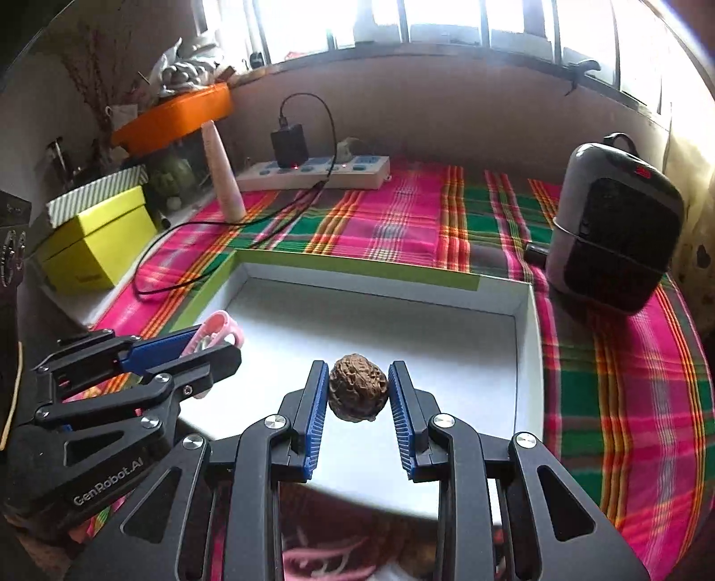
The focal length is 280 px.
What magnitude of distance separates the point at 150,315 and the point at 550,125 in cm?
65.5

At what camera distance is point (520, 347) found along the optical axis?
158mm

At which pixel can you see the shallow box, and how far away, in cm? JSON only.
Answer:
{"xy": [527, 349], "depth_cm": 14.5}

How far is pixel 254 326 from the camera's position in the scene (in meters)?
0.211

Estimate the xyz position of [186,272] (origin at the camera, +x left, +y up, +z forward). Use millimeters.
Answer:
(199, 32, 279)

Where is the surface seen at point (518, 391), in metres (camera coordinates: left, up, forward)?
(-0.103, -0.057, 0.145)

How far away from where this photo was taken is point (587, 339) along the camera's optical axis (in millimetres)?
160

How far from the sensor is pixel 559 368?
151 millimetres

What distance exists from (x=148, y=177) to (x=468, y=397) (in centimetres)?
58.3

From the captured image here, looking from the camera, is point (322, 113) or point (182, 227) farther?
point (322, 113)

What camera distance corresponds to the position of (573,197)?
141 millimetres

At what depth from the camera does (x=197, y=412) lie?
162 millimetres

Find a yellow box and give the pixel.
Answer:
[99,240]

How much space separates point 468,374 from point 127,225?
1.621ft

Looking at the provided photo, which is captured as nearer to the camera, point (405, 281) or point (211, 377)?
point (211, 377)

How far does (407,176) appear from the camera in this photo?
377 mm

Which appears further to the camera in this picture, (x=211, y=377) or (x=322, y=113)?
(x=322, y=113)

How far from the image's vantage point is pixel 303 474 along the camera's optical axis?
6.5 centimetres

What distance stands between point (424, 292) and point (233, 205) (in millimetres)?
282
